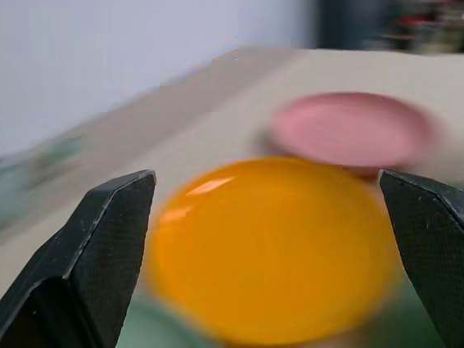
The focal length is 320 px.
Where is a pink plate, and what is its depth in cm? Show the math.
Position in the image: (373, 119)
Edges: (281, 111), (429, 148)
Span in pixels = √((429 − 281)² + (148 − 111)²) = 153 px
Actual span ≈ 18.4 cm
Depth = focal length × actual span / span in pixels = 320 × 18.4 / 153 = 38.5 cm
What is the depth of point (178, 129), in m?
0.485
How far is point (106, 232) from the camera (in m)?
0.068
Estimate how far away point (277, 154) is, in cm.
38.5
